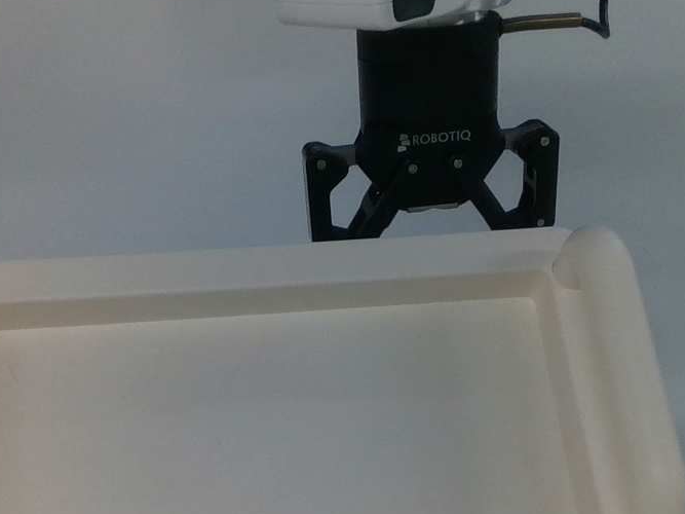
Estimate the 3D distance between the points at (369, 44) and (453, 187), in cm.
9.3
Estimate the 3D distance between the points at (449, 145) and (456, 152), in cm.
0.7
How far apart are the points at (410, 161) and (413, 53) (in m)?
0.061
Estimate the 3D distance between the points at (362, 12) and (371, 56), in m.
0.067
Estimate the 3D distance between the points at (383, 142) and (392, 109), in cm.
2.7
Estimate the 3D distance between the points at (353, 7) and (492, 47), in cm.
9.7
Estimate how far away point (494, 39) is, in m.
0.468
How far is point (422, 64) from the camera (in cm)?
45.5
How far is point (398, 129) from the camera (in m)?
0.492
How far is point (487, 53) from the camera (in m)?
0.465
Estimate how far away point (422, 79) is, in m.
0.458
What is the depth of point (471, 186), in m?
0.505
